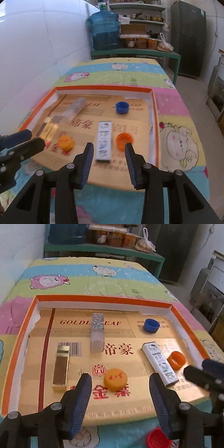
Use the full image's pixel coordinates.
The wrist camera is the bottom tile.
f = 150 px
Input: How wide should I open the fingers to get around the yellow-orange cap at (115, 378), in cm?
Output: 3.1 centimeters
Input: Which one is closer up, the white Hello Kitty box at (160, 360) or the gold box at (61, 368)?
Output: the gold box
